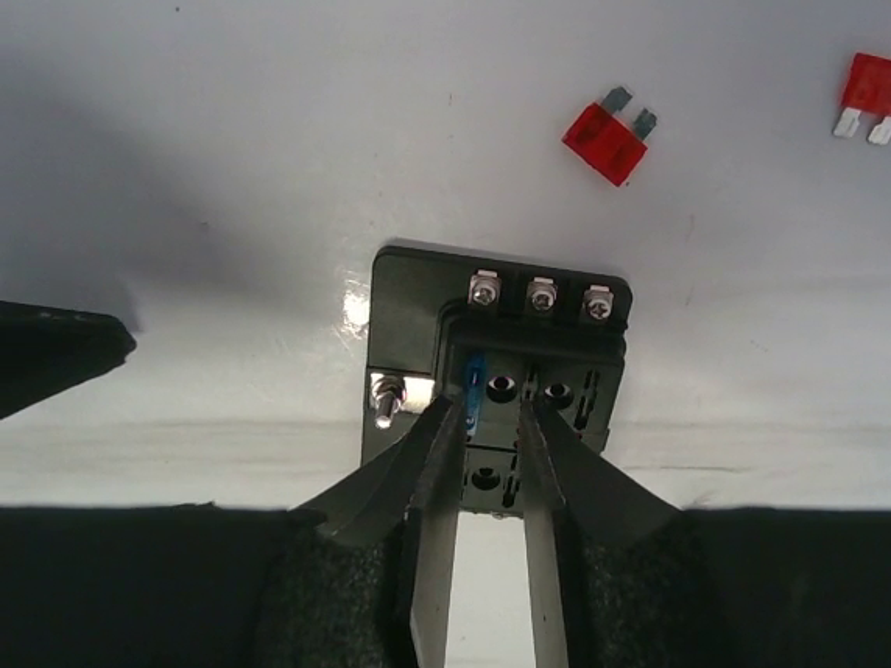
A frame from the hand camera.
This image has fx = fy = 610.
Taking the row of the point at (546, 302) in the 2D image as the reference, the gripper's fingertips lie below it.
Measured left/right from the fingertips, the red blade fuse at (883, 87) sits 9.6 cm right.
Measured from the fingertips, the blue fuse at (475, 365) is 1.4 cm away.
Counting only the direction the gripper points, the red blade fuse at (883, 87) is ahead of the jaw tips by 5.6 cm.
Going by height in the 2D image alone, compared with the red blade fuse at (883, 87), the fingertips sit lower.
